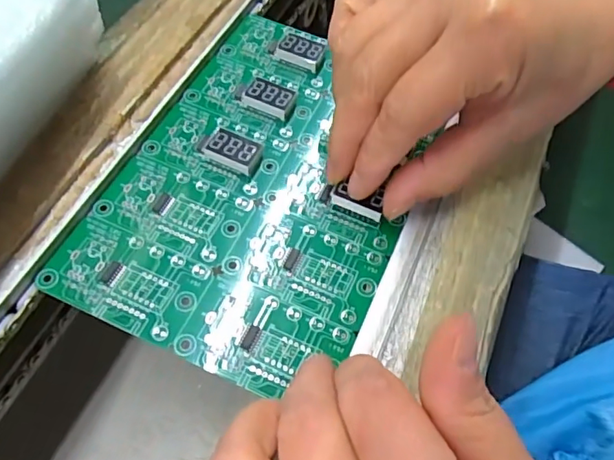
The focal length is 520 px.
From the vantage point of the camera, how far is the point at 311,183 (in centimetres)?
23.6

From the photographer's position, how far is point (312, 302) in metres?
0.208

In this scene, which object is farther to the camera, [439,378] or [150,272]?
[150,272]

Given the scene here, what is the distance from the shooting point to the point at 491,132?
0.629 feet

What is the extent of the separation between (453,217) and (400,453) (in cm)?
11.9

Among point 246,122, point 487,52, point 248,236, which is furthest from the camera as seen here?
point 246,122

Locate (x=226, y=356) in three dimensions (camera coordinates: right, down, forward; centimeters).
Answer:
(-3.0, 4.7, 19.6)

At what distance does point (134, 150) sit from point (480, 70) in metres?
0.155

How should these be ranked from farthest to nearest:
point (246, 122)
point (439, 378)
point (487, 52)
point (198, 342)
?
point (246, 122) → point (198, 342) → point (487, 52) → point (439, 378)

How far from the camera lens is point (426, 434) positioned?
0.128 meters

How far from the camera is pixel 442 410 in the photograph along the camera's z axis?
13.3 centimetres

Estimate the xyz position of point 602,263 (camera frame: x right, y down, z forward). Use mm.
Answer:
(631, 71, 1098)

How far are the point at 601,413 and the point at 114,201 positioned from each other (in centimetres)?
30.3

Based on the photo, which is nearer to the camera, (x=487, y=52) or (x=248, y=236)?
(x=487, y=52)

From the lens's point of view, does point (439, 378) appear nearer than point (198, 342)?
Yes

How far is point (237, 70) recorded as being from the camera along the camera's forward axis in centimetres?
26.8

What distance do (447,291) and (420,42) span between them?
9.3 centimetres

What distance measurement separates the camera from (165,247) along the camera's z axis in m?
0.217

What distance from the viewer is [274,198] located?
0.232 m

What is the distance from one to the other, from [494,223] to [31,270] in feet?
0.623

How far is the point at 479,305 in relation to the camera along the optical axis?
0.198 m

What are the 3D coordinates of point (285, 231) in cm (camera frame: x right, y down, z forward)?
(-0.9, 0.1, 22.3)

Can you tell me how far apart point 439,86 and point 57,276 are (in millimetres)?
163
